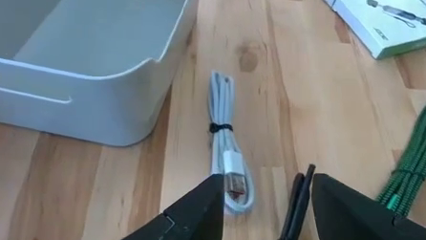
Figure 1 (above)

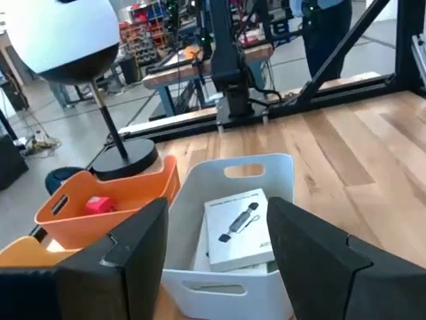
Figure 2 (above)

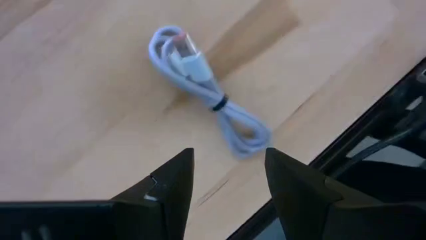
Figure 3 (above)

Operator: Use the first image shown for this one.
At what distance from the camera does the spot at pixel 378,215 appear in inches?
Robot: around 2.6in
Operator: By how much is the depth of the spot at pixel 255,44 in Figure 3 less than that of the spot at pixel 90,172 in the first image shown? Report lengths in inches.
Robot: 2.4in
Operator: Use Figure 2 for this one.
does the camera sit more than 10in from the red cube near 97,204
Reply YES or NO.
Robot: YES
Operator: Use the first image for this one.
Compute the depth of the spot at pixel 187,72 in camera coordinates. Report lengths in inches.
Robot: around 10.8in
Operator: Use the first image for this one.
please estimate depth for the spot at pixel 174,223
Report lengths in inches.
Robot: around 2.8in
